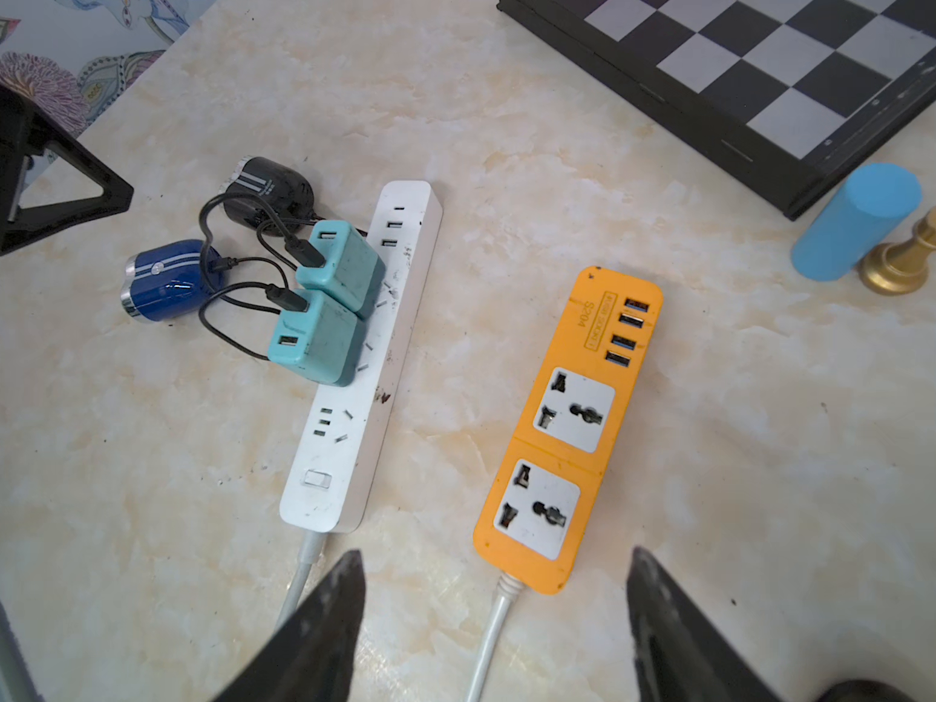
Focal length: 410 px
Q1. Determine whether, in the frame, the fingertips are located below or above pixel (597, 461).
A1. Below.

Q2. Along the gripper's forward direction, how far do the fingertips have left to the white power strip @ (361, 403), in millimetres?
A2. 141 millimetres.

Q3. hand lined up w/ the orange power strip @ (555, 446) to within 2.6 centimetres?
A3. No.

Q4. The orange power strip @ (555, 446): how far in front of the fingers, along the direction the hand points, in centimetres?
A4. 10.2 centimetres.

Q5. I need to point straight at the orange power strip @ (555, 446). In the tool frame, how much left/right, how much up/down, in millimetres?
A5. 29 millimetres to the right, 47 millimetres down.

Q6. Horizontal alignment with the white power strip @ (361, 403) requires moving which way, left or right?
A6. Left.

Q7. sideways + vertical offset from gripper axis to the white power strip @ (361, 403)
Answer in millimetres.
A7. 82 millimetres to the left, 49 millimetres down.

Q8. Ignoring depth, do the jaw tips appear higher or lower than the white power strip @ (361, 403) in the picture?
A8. Lower.

